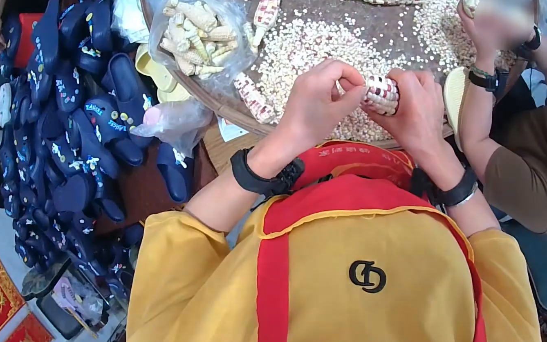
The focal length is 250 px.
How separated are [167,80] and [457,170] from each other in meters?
0.686

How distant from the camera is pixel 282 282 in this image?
0.535ft

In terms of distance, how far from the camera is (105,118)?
0.619m

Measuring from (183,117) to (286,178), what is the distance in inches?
10.91

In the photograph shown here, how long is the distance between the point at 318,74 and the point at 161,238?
0.248 meters

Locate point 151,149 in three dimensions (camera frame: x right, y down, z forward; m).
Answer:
(-0.405, -0.066, 0.758)

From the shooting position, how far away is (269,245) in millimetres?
188

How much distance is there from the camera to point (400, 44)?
1.605 ft

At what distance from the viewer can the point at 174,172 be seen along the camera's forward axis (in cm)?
70.8

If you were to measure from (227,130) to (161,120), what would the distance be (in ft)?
0.879

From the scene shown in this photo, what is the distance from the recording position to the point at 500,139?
15.84 inches

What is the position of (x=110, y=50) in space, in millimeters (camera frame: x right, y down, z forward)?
(-491, -337, 555)

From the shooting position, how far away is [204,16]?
0.476 m

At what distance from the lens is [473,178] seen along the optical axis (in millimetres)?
252

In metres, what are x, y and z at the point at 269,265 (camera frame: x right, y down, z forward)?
(-0.004, 0.070, 0.176)

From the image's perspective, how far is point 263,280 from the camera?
0.170m

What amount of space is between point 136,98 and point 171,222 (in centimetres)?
48.2
